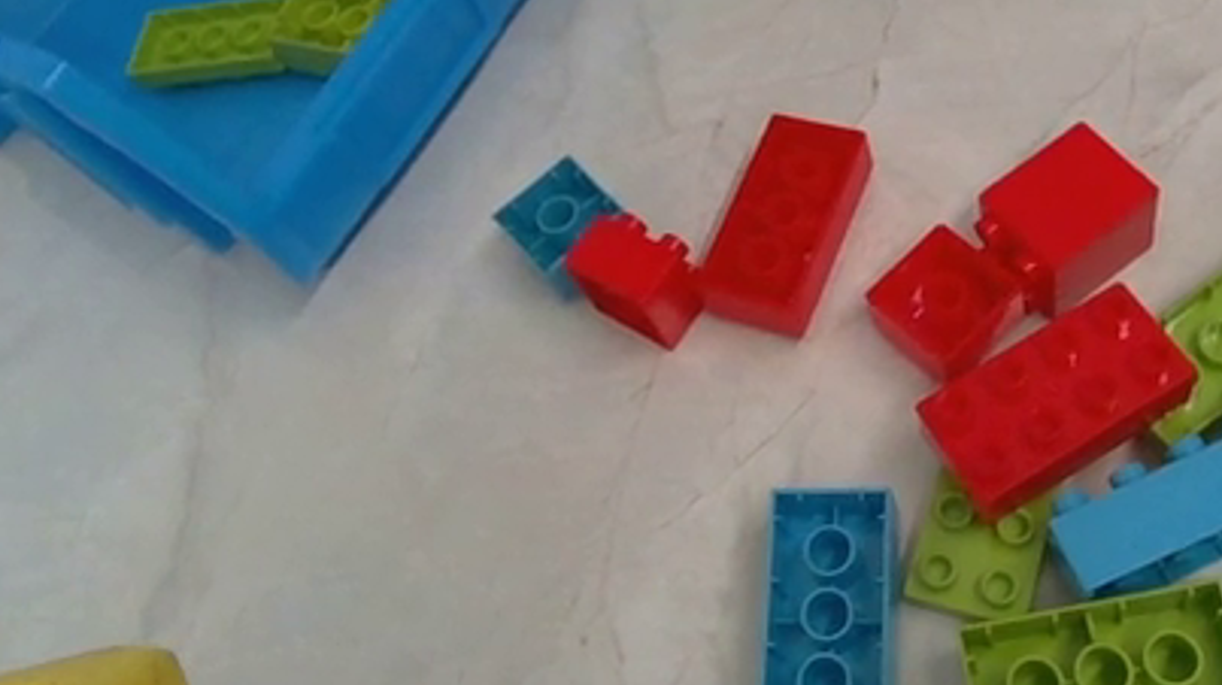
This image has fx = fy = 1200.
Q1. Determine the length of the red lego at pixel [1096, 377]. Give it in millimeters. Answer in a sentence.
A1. The longest visible dimension of the red lego at pixel [1096, 377] is 62 millimeters.

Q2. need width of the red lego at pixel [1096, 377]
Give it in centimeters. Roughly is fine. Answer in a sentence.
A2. A gripper closing on the red lego at pixel [1096, 377] needs an opening of about 3 centimeters.

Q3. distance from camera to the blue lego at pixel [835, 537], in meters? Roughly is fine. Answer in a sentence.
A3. The blue lego at pixel [835, 537] appears at a camera distance of 0.31 meters.

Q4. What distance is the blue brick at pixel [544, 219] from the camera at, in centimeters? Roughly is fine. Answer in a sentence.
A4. From the lens, the blue brick at pixel [544, 219] is about 37 centimeters away.

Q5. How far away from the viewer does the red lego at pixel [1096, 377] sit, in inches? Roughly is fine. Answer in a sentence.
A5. In camera coordinates, the red lego at pixel [1096, 377] has a depth of 12 inches.

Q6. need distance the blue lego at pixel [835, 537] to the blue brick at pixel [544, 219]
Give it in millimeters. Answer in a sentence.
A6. The distance of the blue lego at pixel [835, 537] from the blue brick at pixel [544, 219] is about 138 millimeters.

